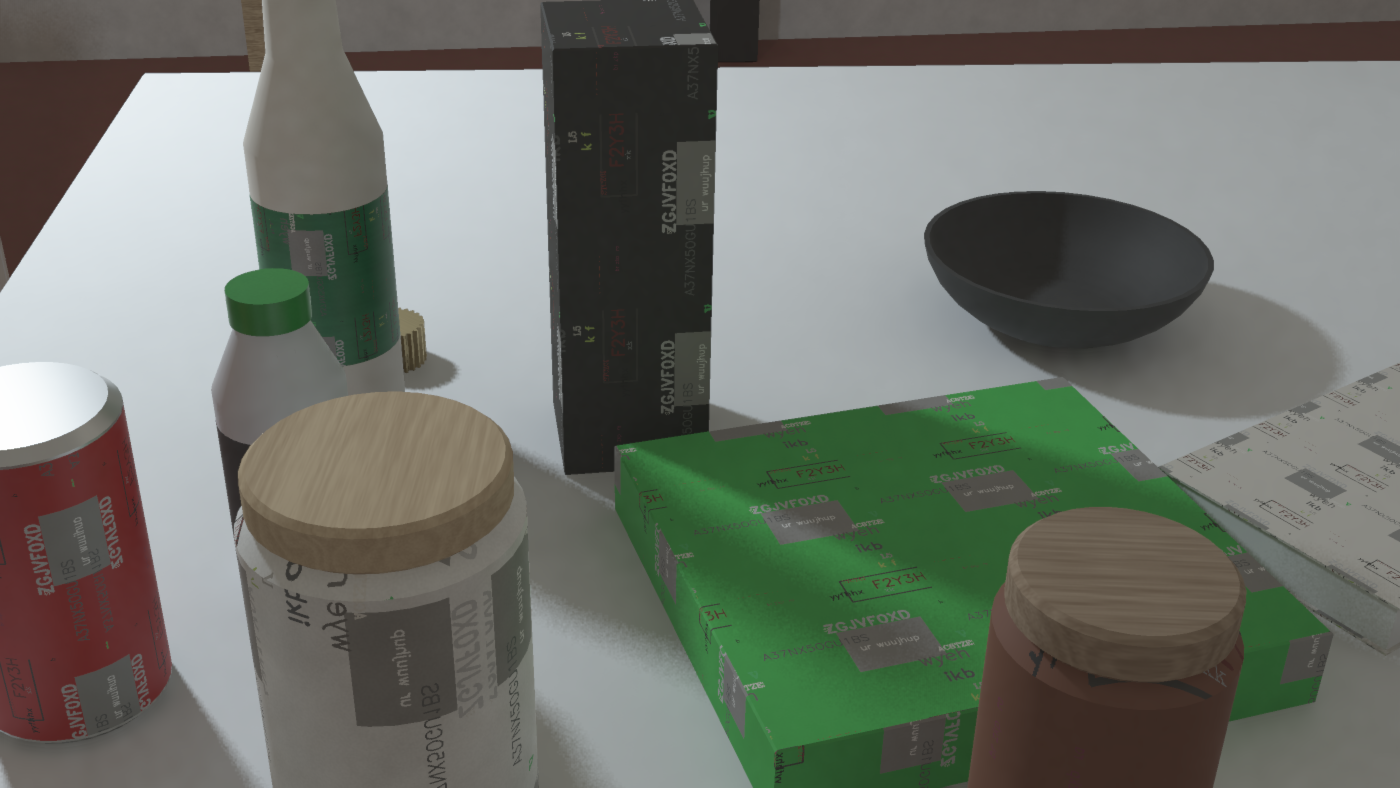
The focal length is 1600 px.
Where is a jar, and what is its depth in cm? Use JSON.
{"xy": [1109, 656], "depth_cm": 40.3}
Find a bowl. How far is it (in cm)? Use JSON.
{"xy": [1066, 266], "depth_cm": 90.3}
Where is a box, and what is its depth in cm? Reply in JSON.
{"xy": [895, 571], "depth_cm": 60.7}
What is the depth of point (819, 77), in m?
1.205
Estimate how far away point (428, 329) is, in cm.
84.2
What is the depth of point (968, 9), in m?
4.046
